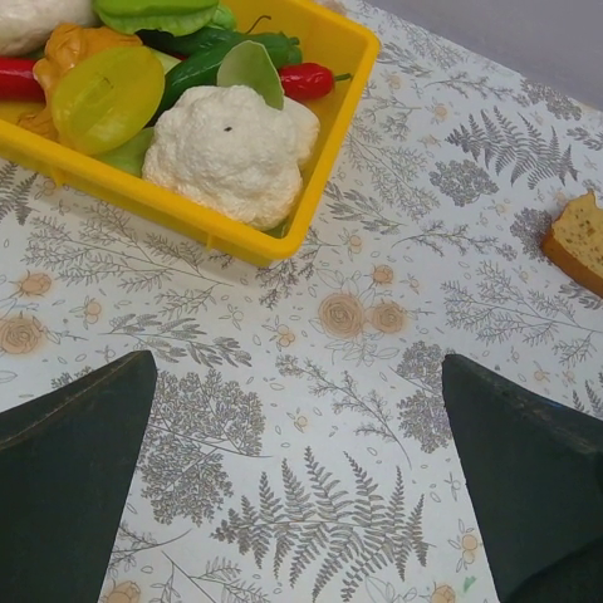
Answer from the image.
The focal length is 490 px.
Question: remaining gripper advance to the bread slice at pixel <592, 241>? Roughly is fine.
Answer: 0.27m

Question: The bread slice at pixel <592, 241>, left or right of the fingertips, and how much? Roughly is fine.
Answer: Right by 0.28m

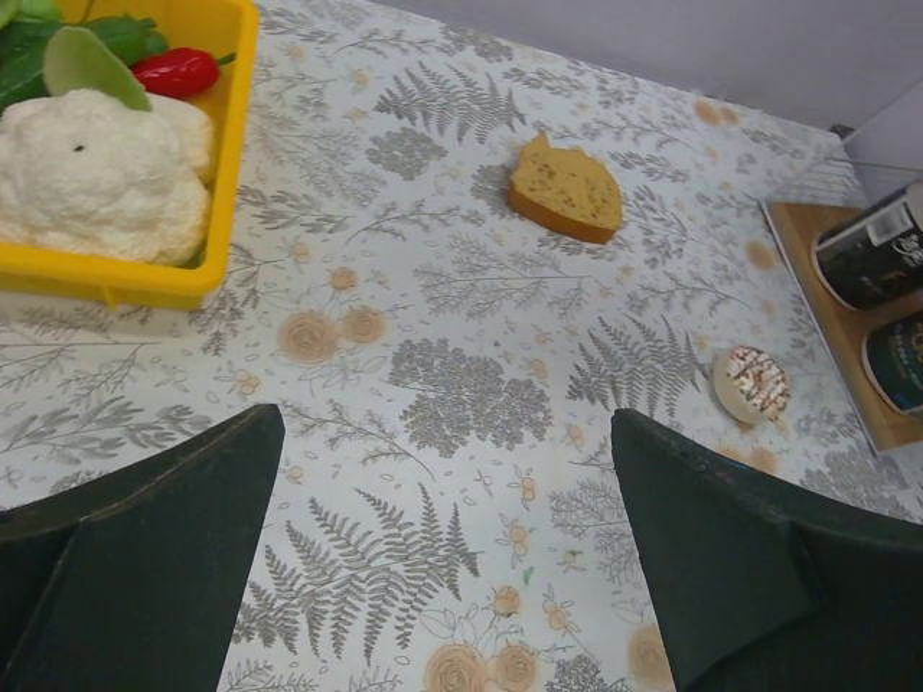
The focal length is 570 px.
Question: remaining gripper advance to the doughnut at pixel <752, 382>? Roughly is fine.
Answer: 0.21m

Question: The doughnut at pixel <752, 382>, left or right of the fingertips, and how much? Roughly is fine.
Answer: Right by 0.26m

